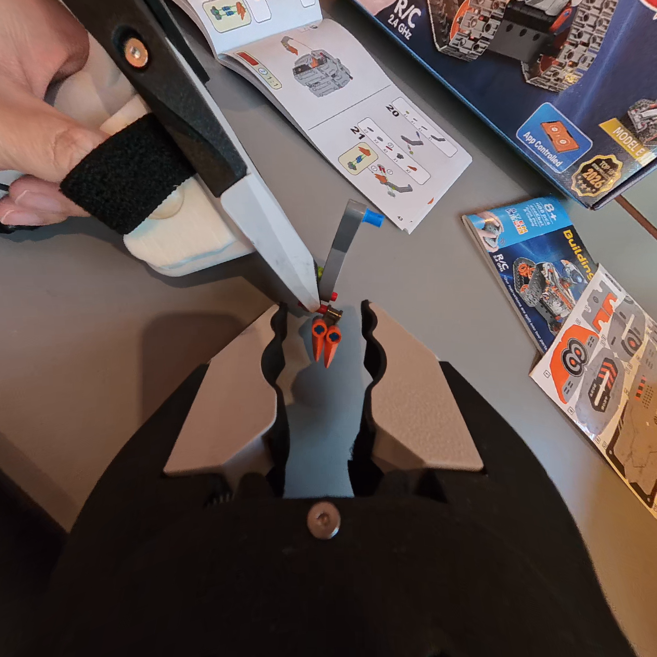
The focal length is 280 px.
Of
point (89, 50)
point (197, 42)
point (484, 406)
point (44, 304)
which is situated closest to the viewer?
point (484, 406)

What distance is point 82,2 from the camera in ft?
0.22

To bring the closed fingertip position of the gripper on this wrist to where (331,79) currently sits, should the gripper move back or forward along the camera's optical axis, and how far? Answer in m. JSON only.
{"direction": "forward", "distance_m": 0.065}

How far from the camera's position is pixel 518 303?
0.21m

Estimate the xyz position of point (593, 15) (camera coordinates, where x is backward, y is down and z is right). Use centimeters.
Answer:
(-18.9, -21.4, 18.1)

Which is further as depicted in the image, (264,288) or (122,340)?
(264,288)

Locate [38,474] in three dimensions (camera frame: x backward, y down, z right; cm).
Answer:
(-10.7, 5.6, -11.2)

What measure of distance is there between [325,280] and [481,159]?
232 mm

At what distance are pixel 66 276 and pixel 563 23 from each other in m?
0.35

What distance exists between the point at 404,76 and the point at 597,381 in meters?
0.31

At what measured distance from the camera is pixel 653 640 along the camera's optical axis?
0.16 meters

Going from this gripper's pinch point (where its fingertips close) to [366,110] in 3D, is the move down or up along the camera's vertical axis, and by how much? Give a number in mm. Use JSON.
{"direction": "up", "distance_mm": 166}

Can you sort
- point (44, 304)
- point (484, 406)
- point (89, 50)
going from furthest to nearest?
point (44, 304) → point (89, 50) → point (484, 406)

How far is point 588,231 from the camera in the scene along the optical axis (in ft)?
0.90

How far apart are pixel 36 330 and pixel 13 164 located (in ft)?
0.23

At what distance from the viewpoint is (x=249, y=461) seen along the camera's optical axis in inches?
2.63

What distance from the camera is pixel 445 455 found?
0.213 feet

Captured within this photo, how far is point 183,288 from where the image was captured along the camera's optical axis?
5.67 inches

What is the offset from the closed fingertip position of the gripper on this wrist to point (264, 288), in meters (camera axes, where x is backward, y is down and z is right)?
(-0.004, -0.010, -0.035)

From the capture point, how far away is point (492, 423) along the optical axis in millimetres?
73

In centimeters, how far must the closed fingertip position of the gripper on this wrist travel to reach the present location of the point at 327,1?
31.5

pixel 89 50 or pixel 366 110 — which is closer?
pixel 89 50

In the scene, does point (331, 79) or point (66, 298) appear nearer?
point (66, 298)

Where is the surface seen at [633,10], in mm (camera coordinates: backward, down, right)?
(-181, -209, 200)

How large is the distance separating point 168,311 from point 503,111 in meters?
0.30

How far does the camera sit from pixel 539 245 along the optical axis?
23.7 cm
